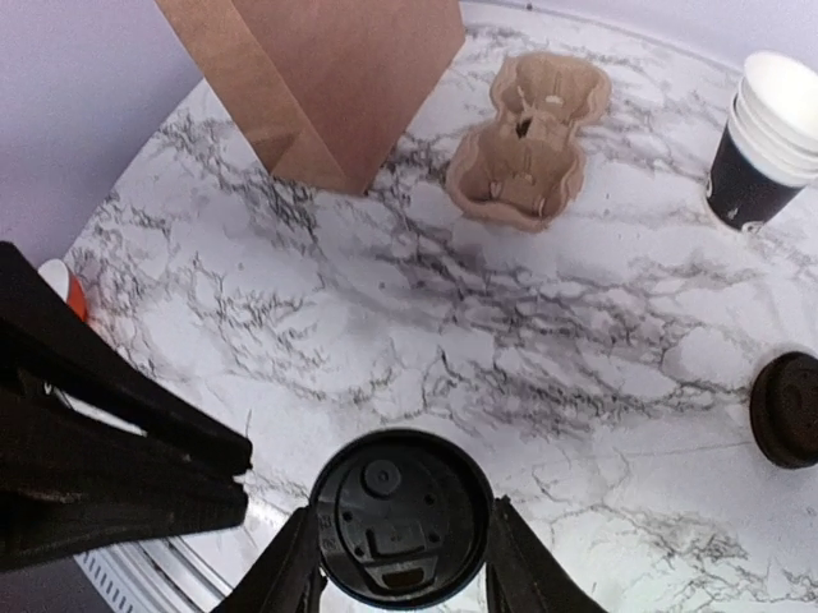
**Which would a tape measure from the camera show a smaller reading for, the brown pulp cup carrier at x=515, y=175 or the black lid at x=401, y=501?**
the black lid

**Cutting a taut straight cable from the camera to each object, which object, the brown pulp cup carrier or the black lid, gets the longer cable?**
the brown pulp cup carrier

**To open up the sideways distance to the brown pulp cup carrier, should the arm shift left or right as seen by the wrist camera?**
left

